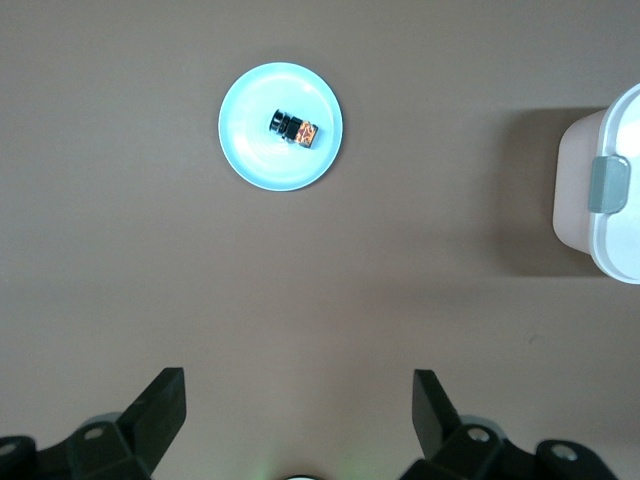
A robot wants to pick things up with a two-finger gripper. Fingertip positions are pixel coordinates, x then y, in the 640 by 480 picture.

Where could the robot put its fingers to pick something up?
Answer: [[287, 148], [301, 113]]

